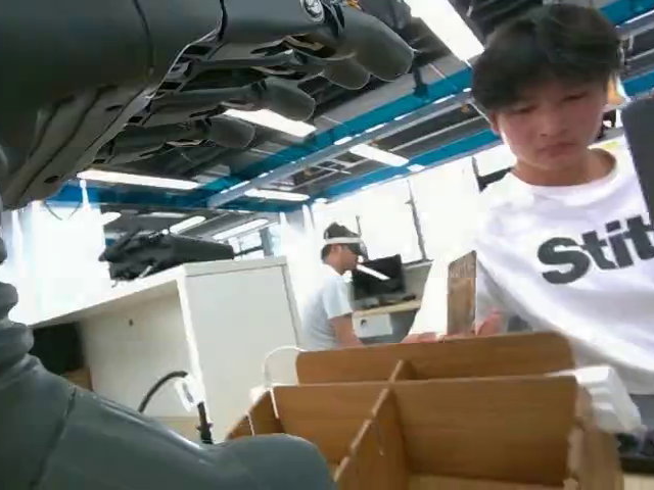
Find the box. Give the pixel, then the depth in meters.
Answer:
(464,419), 0.230 meters

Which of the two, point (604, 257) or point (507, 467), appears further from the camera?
point (604, 257)

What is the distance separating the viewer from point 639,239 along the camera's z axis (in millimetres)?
676

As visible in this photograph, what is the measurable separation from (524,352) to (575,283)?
0.545 metres

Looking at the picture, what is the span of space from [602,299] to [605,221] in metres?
0.124

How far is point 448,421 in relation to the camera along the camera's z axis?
0.773 ft

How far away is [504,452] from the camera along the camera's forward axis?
22.0 cm

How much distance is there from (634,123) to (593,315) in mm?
526

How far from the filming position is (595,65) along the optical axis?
1.834 feet

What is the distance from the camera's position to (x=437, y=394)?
0.777 ft

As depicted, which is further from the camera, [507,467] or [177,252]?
[177,252]

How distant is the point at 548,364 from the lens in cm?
22.5

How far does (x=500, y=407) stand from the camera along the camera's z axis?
219 mm

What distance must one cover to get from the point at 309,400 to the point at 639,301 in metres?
0.607

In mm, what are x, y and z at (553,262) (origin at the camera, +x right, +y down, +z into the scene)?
(364, 29, 715)

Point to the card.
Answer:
(462, 292)

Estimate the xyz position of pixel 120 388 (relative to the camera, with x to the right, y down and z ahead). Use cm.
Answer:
(-49.5, 34.3, 102.8)

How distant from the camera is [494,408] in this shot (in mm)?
221
